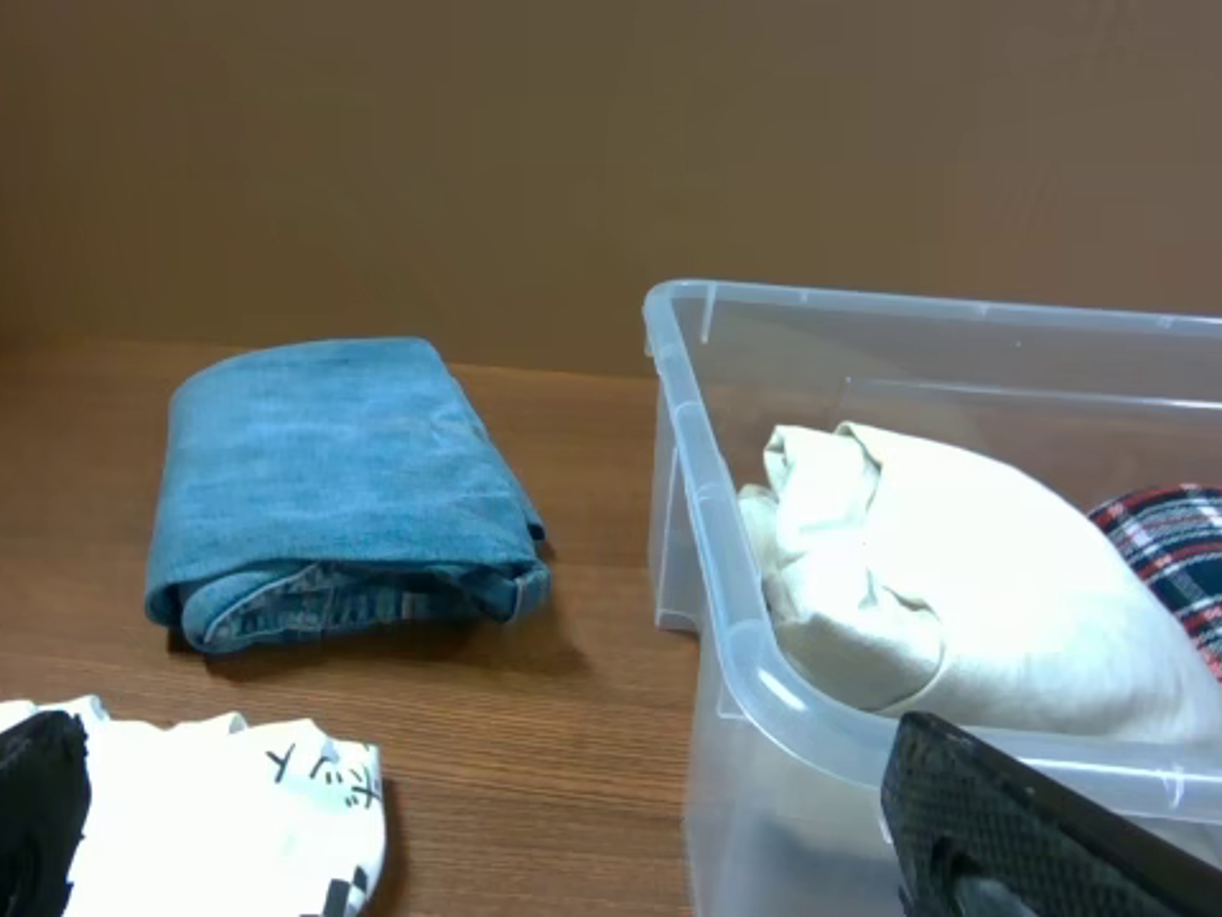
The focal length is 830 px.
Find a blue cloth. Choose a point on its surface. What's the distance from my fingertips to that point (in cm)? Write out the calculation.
Where the fingertips would meet: pixel (485, 753), depth ~ 9.5 cm
Blue cloth: pixel (347, 513), depth ~ 35.9 cm
Forward = object depth - fingertip depth = 35.9 - 9.5 = 26.4 cm
Right of the fingertips ~ -6.3 cm
Down from the fingertips ~ -1.1 cm
Total distance = sqrt(forward**2 + right**2 + down**2) = sqrt(26.4**2 + (-6.3)**2 + (-1.1)**2) = 27.2 cm
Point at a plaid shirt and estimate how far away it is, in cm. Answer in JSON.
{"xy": [1213, 543], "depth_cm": 33.0}
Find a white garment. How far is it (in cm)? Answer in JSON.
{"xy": [232, 826], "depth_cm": 24.3}
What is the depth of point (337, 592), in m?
0.341
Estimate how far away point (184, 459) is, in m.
0.407
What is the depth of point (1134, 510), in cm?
36.6
